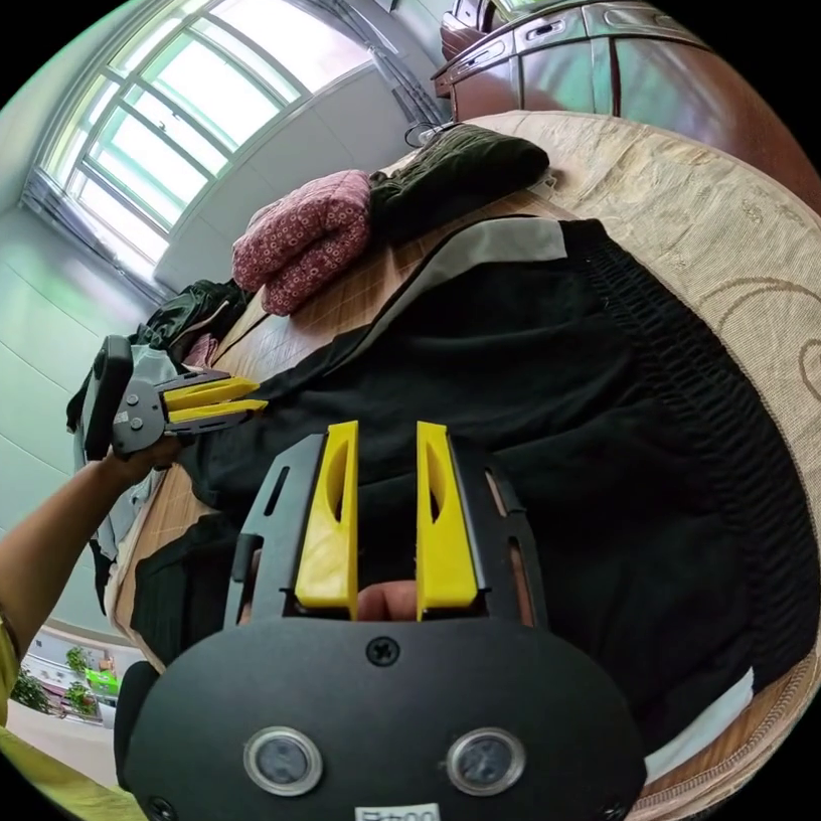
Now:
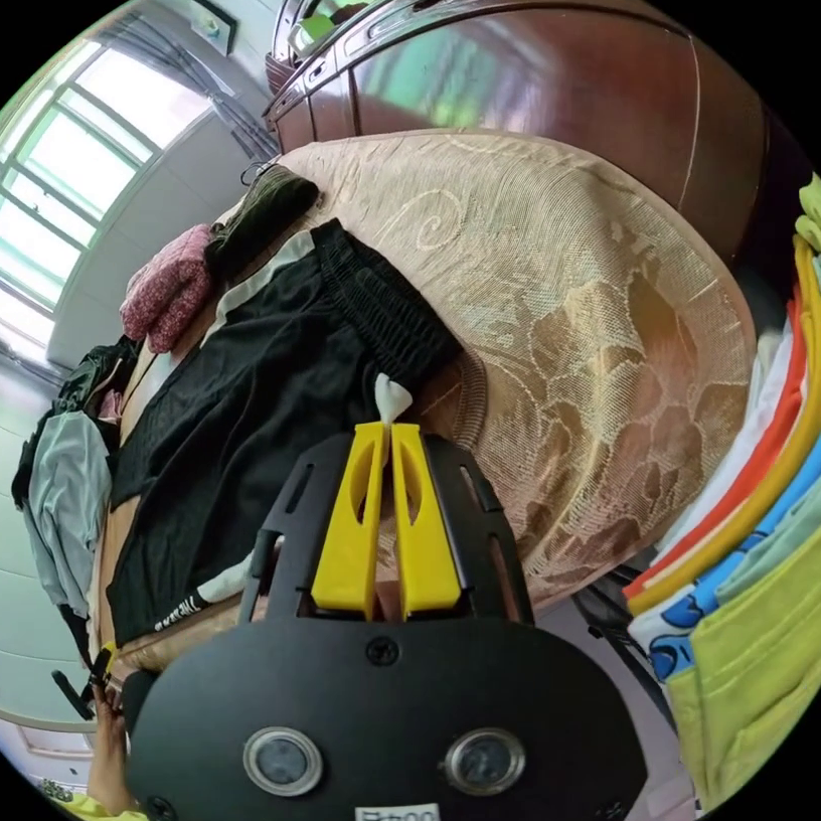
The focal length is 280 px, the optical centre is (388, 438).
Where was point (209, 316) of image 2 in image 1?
[359, 285]
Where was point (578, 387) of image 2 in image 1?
out of view
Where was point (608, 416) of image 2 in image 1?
out of view
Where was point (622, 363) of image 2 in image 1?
out of view
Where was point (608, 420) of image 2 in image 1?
out of view
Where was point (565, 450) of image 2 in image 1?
out of view
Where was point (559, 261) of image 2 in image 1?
out of view
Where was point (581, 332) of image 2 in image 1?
out of view
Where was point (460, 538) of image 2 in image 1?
on the gripper
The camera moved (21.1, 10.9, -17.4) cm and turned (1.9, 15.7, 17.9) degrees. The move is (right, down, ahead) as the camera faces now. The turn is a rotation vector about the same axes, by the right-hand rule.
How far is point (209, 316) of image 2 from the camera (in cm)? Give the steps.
Same point in image 1: (359, 285)
Lens distortion: too large to triangulate
Estimated depth ~ 63.0 cm
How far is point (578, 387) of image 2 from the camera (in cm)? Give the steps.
Same point in image 1: out of view, so can't triangulate
Estimated depth ~ 18.6 cm
